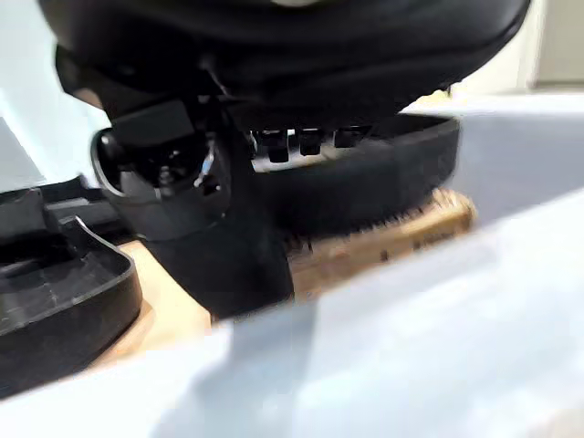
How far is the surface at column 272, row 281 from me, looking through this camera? Depth: 3.0 inches.
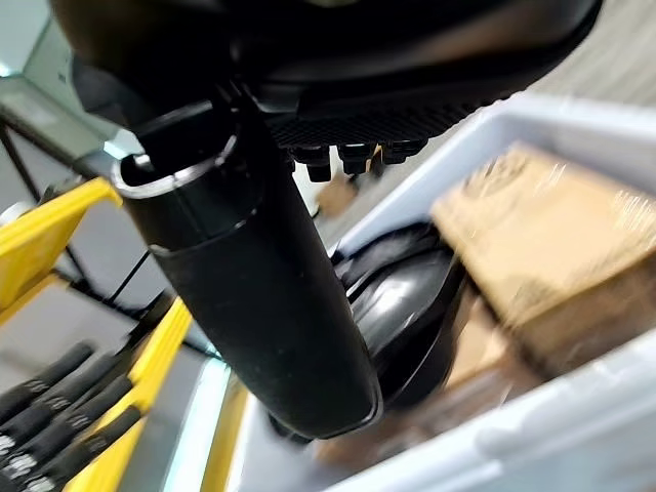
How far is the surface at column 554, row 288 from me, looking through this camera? Depth: 9.7 inches.
